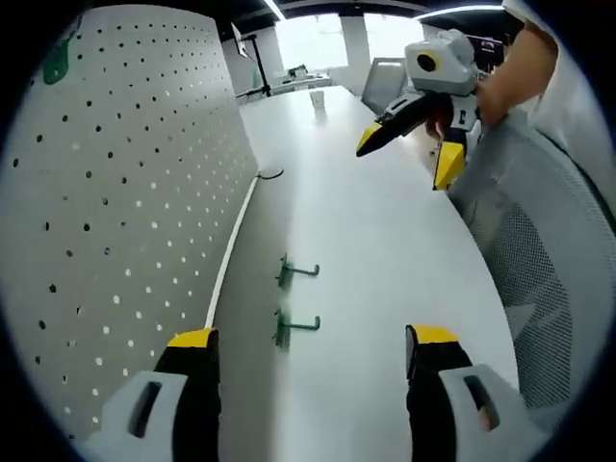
Comparing how far pixel (183, 218) and pixel (241, 293) are from the camera, the farther is pixel (241, 293).
The z-distance from the camera to pixel (232, 339) is 19.3 centimeters.
Measured from the camera, the farther of pixel (367, 238) and pixel (283, 323) is pixel (367, 238).
